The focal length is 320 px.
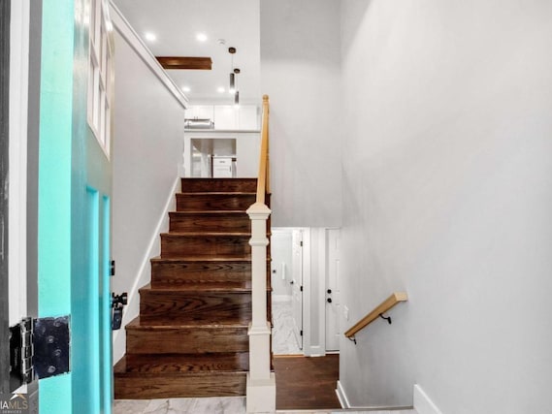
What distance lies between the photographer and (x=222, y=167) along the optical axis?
7451mm

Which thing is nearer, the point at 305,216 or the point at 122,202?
the point at 122,202

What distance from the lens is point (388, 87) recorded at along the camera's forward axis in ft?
7.13

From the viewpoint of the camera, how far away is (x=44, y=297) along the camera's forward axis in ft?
1.60

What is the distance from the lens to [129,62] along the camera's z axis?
2230mm

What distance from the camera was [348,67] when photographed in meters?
3.25

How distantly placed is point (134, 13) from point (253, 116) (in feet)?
11.3

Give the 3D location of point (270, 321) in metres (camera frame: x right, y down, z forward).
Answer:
(-0.04, 0.73, 2.03)

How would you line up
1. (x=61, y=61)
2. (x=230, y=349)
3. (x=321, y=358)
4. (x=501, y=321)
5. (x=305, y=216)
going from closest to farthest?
(x=61, y=61)
(x=501, y=321)
(x=230, y=349)
(x=305, y=216)
(x=321, y=358)

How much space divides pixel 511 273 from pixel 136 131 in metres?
2.40

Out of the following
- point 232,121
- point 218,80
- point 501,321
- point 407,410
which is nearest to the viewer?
point 501,321

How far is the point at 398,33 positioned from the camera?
6.62 feet

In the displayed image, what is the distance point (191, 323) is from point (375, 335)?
1.39 meters

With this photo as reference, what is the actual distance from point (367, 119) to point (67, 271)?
2.52 m

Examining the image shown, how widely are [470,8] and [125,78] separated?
2040 mm

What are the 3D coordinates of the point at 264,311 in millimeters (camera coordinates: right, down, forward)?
(-65, 586, 1772)

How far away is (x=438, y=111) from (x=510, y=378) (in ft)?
3.76

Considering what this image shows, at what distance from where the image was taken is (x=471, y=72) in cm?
129

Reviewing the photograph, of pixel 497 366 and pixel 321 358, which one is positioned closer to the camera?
pixel 497 366

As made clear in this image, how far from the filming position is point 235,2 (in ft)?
12.6

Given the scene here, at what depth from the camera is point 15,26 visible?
45 cm

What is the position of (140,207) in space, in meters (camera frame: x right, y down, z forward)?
(-1.04, 0.01, 2.44)

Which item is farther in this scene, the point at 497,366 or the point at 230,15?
the point at 230,15
